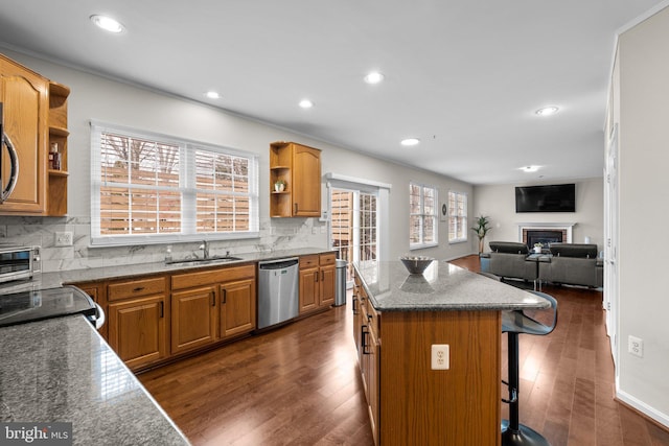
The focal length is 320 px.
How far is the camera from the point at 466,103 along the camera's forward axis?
141 inches

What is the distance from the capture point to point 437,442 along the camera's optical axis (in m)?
1.57

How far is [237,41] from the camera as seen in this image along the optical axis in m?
2.37

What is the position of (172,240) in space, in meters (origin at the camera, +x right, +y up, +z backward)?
(-1.68, -0.18, -3.30)

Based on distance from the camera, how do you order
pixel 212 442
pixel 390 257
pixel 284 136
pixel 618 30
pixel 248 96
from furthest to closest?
pixel 390 257 > pixel 284 136 > pixel 248 96 > pixel 618 30 > pixel 212 442

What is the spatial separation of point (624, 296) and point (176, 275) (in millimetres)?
3487

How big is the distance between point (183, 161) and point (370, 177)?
11.4 ft

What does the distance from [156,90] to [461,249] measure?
375 inches

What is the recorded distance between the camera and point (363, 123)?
4285 millimetres

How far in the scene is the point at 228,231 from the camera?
151 inches

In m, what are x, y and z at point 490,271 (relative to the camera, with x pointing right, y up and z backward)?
(3.14, -0.97, -6.38)

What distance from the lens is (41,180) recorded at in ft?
7.33

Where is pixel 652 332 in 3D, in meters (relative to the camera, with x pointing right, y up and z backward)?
(2.08, -0.72, -2.07)

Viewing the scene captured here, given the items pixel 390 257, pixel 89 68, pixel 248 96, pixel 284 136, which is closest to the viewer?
pixel 89 68

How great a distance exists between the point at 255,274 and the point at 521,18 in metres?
3.14

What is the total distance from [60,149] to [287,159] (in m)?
2.31

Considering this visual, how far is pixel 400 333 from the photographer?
1.57 m

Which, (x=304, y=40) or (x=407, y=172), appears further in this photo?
(x=407, y=172)

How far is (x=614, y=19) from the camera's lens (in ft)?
6.86

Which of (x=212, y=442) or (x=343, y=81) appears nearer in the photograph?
(x=212, y=442)

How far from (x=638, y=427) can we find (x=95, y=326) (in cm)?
316

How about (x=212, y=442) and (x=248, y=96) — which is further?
(x=248, y=96)

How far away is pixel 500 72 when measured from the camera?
9.28 ft
